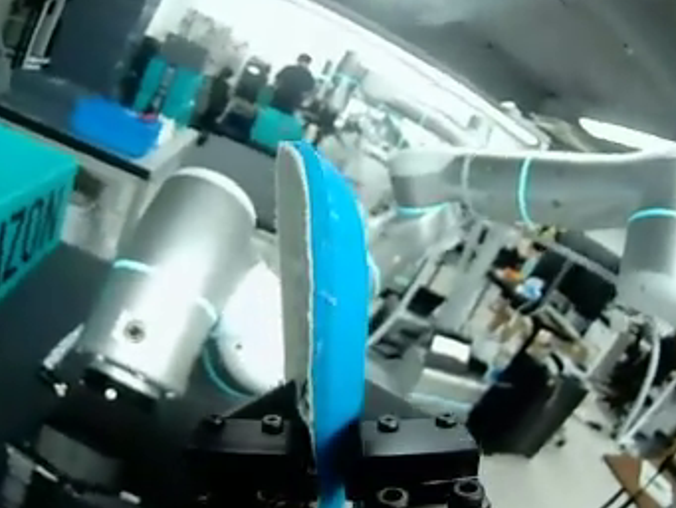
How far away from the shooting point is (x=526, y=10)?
3057 millimetres

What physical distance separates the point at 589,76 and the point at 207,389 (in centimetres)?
450.9

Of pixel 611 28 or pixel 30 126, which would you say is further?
pixel 611 28

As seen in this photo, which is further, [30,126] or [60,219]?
[30,126]

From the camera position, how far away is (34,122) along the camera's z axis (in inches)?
41.89

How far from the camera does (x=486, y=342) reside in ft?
7.641

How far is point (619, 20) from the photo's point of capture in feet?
7.405

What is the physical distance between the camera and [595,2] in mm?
2273

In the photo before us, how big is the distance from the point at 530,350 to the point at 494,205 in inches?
68.58

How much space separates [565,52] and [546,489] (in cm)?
375.3

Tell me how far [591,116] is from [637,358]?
117.53 inches

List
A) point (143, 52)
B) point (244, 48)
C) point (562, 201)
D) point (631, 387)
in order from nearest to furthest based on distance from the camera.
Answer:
point (562, 201), point (143, 52), point (631, 387), point (244, 48)

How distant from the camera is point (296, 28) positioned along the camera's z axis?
4.158 m

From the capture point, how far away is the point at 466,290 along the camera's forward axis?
2180 millimetres

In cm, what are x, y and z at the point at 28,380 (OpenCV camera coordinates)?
(-34.6, 14.9, 36.3)

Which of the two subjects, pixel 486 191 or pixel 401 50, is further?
pixel 401 50

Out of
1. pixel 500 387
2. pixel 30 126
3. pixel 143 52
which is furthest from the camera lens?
pixel 500 387

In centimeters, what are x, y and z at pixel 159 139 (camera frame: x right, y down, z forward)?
(-71.8, -45.3, 153.5)

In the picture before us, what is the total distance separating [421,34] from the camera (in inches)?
168.56

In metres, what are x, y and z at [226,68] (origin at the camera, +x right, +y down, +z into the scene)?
(-1.154, -1.921, 3.953)

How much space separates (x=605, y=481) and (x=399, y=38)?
4.706m

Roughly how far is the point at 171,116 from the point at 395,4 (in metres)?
3.554

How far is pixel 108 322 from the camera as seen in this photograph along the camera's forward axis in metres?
0.268
